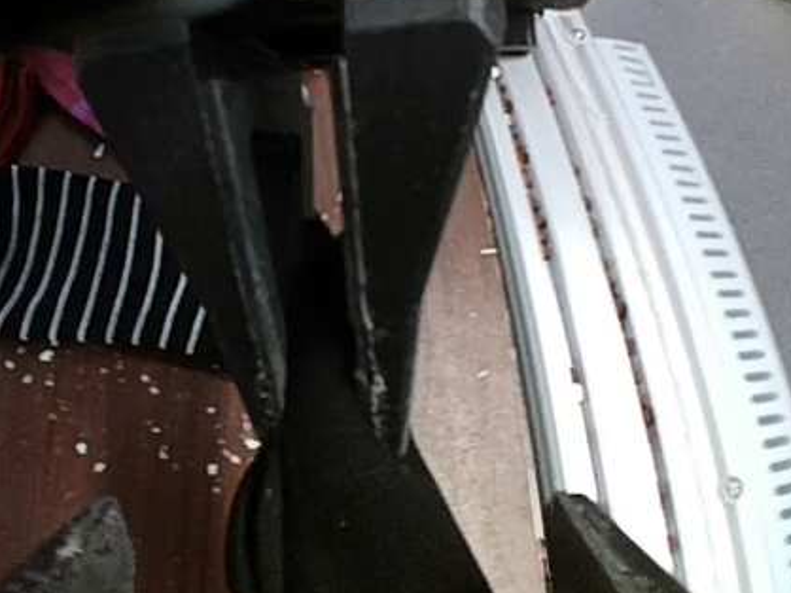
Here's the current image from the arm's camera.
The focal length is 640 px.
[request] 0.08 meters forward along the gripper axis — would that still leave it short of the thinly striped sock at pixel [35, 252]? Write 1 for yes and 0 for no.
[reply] 1
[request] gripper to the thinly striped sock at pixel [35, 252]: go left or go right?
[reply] Left.
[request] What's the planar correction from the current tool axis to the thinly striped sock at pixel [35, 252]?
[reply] Left by 0.126 meters, down by 0.034 meters.
